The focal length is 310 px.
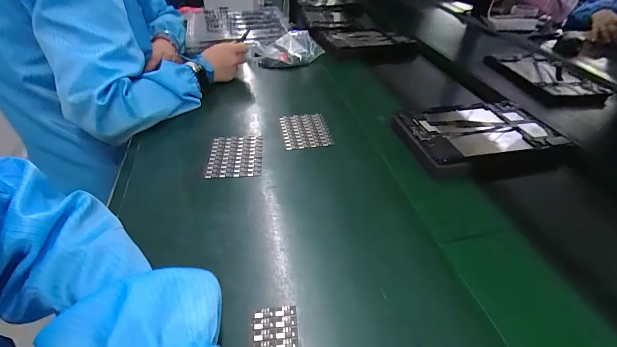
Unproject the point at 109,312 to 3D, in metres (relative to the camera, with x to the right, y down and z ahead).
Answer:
(-0.151, 0.106, 0.234)

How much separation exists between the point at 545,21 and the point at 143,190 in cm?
128.7

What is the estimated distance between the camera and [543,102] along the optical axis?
0.724 m

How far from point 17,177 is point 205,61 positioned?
1.319ft

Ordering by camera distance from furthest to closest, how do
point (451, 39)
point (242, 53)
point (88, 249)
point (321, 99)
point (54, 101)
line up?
point (451, 39)
point (321, 99)
point (242, 53)
point (54, 101)
point (88, 249)

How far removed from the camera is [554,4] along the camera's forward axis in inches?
49.87

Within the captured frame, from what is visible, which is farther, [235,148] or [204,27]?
[204,27]

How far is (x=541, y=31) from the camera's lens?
103.8 cm

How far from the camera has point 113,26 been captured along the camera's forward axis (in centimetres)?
47.5

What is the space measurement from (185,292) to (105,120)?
37.4 centimetres

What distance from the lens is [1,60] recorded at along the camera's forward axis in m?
0.498

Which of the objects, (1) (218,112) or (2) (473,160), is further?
(1) (218,112)

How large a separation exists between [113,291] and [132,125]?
340mm

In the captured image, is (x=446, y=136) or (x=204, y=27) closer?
(x=446, y=136)

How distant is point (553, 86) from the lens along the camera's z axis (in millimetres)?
698

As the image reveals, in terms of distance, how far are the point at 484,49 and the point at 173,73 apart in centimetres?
112.3

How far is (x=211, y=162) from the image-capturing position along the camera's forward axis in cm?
51.0

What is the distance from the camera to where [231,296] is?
316mm

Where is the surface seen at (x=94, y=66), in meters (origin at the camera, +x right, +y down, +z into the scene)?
(-0.332, -0.166, 0.477)

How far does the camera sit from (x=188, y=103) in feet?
1.885

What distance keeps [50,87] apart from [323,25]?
0.868 meters

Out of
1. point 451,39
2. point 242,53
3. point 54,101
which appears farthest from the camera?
point 451,39

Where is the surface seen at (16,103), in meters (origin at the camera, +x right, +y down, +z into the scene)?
(-0.534, -0.128, 0.561)
